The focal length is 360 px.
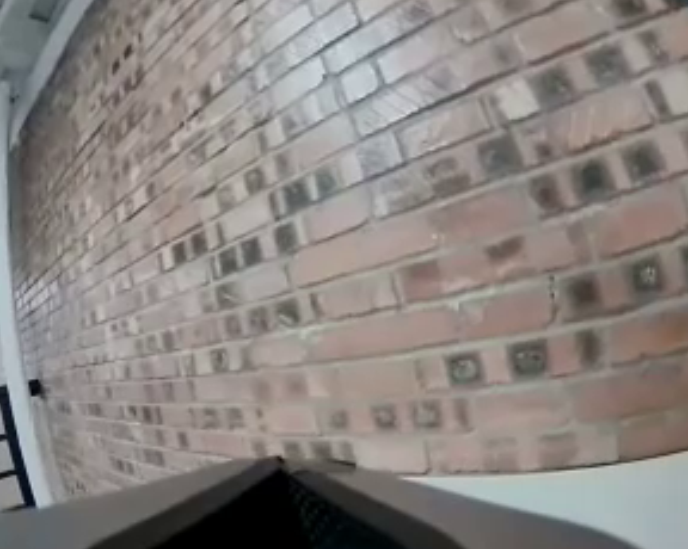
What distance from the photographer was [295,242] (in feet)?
1.90

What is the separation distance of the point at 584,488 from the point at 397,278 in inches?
13.61

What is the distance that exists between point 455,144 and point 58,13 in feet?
7.65

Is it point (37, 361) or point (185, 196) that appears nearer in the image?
point (185, 196)

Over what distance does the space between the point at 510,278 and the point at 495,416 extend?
0.576 feet

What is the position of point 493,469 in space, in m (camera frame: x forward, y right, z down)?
(0.438, 0.204, 0.254)

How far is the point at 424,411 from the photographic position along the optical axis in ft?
1.59

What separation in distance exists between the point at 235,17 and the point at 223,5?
0.07 metres

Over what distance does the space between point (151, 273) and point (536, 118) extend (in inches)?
32.17

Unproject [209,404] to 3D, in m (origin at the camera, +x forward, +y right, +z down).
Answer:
(0.699, -0.280, 0.278)

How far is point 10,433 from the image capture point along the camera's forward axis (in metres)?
1.19

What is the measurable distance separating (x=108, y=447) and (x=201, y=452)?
1.820ft

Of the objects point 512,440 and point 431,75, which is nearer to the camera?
point 512,440

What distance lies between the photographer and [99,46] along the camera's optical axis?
943 millimetres

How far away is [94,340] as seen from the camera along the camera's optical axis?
97.8 cm

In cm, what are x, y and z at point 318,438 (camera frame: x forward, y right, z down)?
(56.9, -3.6, 27.3)

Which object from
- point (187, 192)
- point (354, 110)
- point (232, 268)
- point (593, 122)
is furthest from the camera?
point (187, 192)

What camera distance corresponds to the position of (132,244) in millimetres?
831

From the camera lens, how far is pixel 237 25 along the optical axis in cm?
63.0

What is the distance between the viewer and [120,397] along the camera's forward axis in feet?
2.96

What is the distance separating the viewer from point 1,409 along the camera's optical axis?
1192 millimetres

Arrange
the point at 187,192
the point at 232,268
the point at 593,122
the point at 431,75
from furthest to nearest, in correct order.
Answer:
the point at 187,192
the point at 232,268
the point at 431,75
the point at 593,122

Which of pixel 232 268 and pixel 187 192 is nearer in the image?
pixel 232 268
